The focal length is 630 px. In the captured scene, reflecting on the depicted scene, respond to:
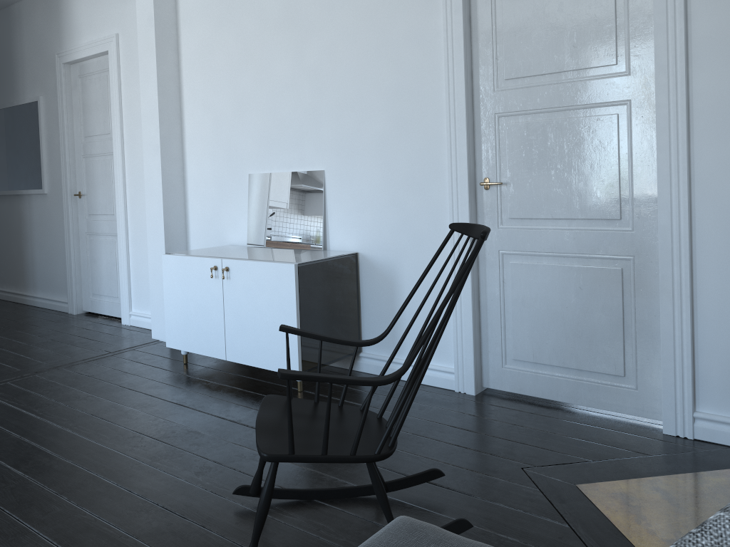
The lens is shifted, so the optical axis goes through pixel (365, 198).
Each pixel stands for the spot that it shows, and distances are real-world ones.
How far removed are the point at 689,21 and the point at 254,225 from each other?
2.86 metres

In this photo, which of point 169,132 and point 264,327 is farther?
point 169,132

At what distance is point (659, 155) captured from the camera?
2.73m

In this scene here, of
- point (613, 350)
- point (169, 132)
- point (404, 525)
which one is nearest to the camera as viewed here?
point (404, 525)

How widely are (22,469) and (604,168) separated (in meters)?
2.90

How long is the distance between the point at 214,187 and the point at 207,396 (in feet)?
5.42

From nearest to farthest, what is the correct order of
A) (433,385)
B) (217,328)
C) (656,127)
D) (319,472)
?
(319,472), (656,127), (433,385), (217,328)

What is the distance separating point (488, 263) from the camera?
334 centimetres

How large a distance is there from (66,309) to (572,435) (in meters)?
4.96

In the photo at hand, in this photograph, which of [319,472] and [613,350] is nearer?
[319,472]

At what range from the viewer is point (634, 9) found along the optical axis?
284 centimetres

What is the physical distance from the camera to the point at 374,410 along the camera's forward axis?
3.18m

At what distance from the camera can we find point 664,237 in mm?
2731

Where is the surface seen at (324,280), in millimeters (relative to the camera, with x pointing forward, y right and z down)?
(9617, -617, 1261)

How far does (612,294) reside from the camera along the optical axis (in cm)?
296

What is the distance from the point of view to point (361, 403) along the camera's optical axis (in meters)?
3.28

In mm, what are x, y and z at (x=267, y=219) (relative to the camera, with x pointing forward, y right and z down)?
(4236, -657, 142)

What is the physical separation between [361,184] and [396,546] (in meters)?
2.72

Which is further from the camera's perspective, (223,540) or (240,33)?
(240,33)

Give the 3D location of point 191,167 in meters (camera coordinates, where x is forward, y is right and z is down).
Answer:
(4.77, -1.32, -0.24)

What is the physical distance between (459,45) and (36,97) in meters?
4.71

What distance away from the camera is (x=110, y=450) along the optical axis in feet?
9.22

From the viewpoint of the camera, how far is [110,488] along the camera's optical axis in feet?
8.07
